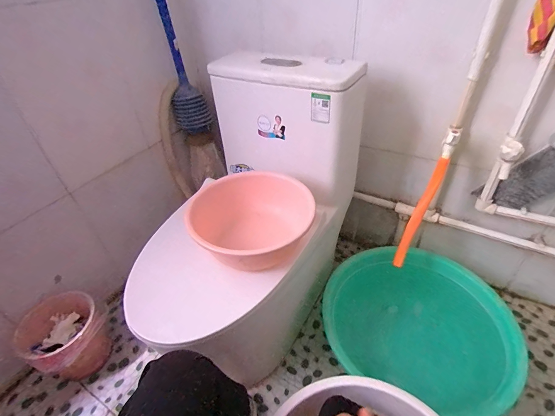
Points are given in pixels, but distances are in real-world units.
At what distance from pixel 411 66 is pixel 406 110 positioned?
0.396ft

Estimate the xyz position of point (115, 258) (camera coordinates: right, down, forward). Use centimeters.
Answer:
(-62.5, 19.6, 116.3)

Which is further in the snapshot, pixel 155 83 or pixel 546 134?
pixel 155 83

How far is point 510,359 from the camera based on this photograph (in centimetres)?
70.2

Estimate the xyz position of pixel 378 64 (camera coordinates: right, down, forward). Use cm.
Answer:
(28.4, -40.7, 85.0)

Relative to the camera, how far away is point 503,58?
2.265 feet

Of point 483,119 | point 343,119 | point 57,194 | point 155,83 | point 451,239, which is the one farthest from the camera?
point 155,83

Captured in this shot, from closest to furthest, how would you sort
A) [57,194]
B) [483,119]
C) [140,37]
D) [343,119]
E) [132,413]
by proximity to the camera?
[132,413] → [343,119] → [483,119] → [57,194] → [140,37]

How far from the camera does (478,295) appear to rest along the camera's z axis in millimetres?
824

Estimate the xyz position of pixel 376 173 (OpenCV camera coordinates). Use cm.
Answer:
(33.5, -11.8, 102.5)

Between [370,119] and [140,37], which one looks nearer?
[370,119]

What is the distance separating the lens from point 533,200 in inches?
31.63

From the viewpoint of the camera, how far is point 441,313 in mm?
834

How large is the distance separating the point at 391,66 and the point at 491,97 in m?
0.266

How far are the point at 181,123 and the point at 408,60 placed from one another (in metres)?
0.780

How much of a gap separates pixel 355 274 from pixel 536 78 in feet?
2.101

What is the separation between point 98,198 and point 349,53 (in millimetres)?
918

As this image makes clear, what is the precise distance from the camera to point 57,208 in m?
0.925

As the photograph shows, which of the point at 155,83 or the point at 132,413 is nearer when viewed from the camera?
the point at 132,413

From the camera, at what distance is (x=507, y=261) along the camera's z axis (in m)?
0.950

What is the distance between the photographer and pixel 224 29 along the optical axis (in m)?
1.016

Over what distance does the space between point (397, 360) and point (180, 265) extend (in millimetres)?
596

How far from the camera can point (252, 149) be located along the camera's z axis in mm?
879
